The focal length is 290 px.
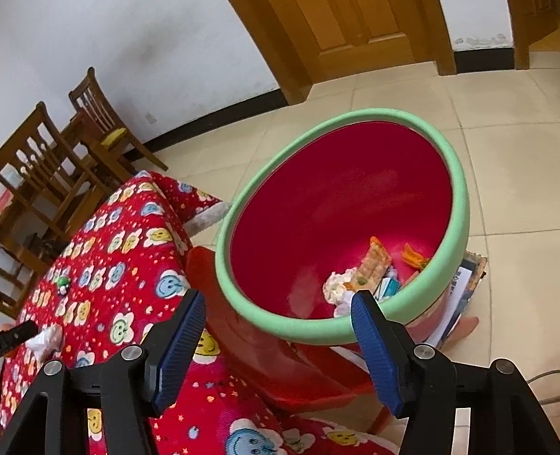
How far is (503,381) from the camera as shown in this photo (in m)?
0.054

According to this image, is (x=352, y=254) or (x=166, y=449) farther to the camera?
(x=352, y=254)

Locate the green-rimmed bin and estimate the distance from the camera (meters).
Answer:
(459, 222), 0.178 meters

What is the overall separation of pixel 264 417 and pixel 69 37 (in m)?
2.587

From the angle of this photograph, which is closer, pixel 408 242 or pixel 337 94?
pixel 408 242

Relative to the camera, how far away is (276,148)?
1.408 m

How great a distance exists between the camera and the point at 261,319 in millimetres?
211

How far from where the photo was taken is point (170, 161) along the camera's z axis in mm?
1998

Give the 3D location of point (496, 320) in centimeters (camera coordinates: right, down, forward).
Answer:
(51.0, 22.2, 52.0)

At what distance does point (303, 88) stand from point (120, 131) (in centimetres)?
116.7

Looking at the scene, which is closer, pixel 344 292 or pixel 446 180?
pixel 446 180

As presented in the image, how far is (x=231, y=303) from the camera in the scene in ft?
0.776

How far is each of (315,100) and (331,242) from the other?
1336 millimetres

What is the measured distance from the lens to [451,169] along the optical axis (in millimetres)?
198

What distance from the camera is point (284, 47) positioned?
143.4 cm

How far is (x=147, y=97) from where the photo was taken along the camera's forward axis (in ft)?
6.042

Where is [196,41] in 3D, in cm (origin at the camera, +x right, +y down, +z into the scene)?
(-49.5, -109.1, 140.2)

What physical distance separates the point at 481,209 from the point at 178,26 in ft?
5.727
